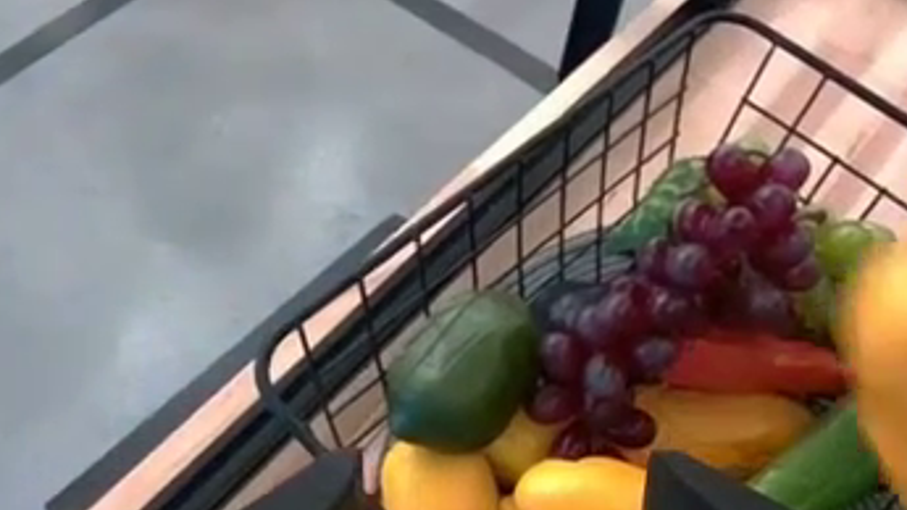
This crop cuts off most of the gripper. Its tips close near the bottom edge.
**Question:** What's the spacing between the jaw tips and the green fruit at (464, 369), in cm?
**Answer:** 22.9cm

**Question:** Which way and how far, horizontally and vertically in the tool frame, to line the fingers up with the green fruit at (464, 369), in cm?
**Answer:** left: 0.2cm / down: 6.9cm

